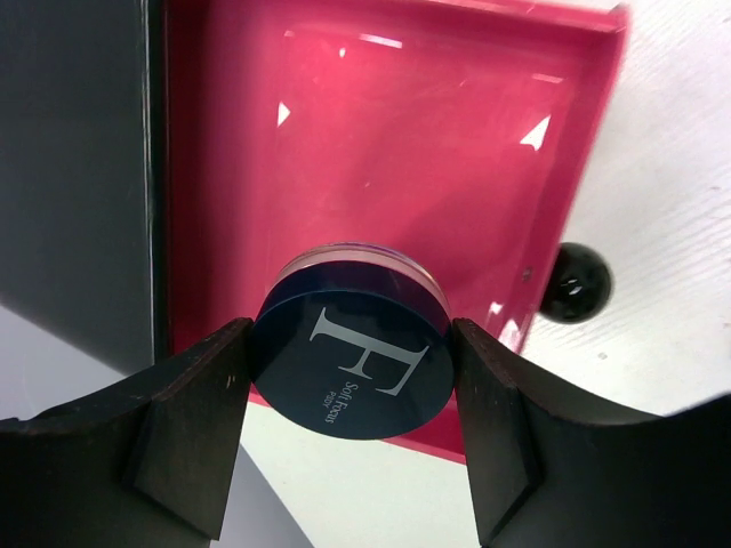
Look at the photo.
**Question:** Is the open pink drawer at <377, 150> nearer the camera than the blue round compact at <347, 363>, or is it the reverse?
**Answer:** The blue round compact, by the look of it.

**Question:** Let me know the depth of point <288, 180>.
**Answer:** Estimated at 10.7 in.

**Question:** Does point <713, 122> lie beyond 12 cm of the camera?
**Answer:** yes

